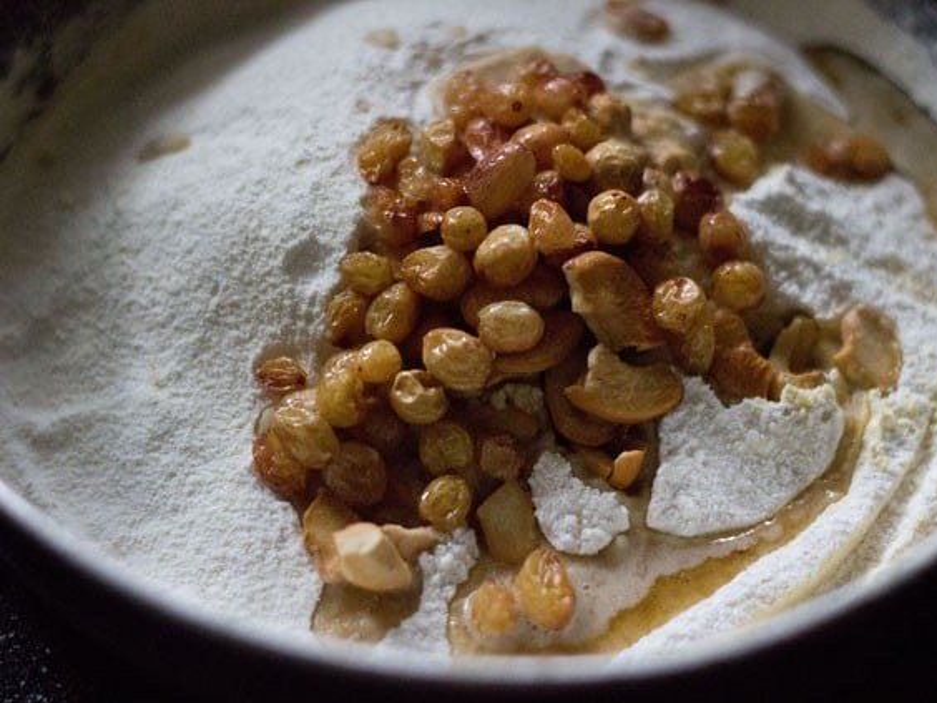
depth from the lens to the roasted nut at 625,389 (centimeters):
32.1
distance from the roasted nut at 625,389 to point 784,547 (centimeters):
3.8
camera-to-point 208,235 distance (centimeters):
33.4
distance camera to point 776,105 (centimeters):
37.6
